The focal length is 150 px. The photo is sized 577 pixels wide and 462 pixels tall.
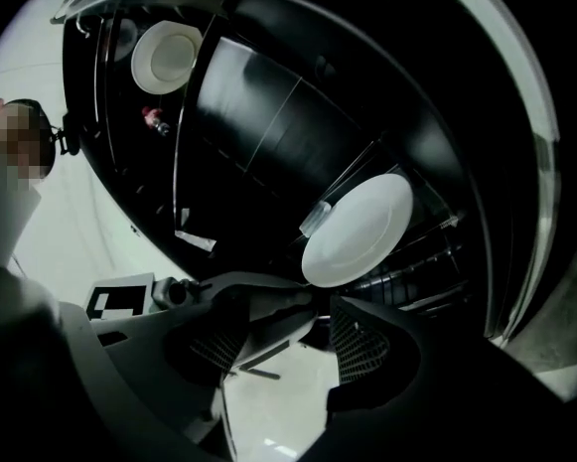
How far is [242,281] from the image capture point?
144 mm

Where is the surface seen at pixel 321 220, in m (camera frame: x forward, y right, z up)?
(0.240, 0.053, 0.017)

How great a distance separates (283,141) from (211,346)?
1.256 ft

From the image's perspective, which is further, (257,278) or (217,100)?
(217,100)

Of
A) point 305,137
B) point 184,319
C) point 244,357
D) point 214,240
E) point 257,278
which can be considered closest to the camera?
point 184,319

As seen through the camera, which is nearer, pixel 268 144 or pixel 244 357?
pixel 244 357

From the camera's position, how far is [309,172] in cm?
35.8

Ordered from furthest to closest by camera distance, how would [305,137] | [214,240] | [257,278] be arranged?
1. [305,137]
2. [214,240]
3. [257,278]

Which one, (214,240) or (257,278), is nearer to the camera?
(257,278)

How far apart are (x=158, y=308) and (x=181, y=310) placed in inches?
2.65

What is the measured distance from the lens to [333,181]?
0.36 meters

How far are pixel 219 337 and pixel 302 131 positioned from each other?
36.9 centimetres

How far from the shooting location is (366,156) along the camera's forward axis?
0.28 meters

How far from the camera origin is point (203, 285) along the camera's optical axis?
0.14 meters

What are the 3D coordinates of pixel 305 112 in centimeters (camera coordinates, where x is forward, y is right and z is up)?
(26.9, 3.7, 25.2)

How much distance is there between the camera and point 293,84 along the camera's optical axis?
23.6 centimetres

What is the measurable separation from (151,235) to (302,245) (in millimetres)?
300

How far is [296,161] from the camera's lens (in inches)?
13.75

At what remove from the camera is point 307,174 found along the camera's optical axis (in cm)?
36.2

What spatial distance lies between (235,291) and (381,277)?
0.31 m

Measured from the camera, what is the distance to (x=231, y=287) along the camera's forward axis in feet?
0.46

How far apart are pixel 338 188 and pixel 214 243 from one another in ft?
0.94

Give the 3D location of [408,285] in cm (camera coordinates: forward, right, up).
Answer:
(23.8, 23.0, -10.7)
